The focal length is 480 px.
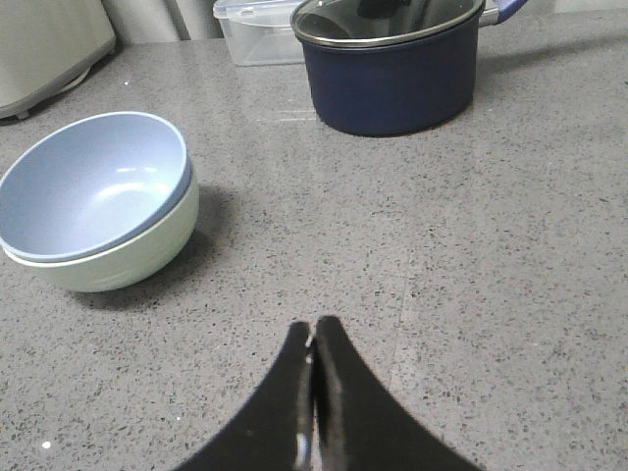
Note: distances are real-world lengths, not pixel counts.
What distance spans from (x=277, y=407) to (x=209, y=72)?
610 mm

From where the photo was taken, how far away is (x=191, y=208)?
333 millimetres

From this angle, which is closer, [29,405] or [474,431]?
[474,431]

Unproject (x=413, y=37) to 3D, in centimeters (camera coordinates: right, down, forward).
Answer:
(8.0, -14.5, 37.7)

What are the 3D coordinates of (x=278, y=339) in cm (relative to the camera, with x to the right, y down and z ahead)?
(-2.0, 6.9, 29.2)

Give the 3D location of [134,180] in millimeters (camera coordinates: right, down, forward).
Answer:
(-140, -35, 387)

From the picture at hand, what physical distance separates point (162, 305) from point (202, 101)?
30.9cm

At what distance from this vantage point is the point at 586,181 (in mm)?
352

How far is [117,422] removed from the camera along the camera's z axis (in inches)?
10.57

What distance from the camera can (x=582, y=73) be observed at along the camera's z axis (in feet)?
1.535

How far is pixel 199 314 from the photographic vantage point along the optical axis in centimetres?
31.7

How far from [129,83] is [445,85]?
42.7cm

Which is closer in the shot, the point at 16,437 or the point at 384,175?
the point at 16,437

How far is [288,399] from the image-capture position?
0.257 ft

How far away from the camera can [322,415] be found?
8.8 cm

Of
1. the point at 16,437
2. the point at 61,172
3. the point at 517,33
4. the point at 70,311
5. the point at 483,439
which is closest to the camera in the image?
the point at 483,439

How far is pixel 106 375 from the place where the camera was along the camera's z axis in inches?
11.57

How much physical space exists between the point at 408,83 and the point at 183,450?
0.315 meters

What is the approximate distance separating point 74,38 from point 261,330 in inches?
21.66

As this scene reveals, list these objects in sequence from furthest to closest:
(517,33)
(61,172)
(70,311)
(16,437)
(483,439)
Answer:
(517,33) → (61,172) → (70,311) → (16,437) → (483,439)

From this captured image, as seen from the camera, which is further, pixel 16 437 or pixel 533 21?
pixel 533 21

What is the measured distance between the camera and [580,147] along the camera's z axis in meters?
0.382

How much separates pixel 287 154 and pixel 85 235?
0.184m
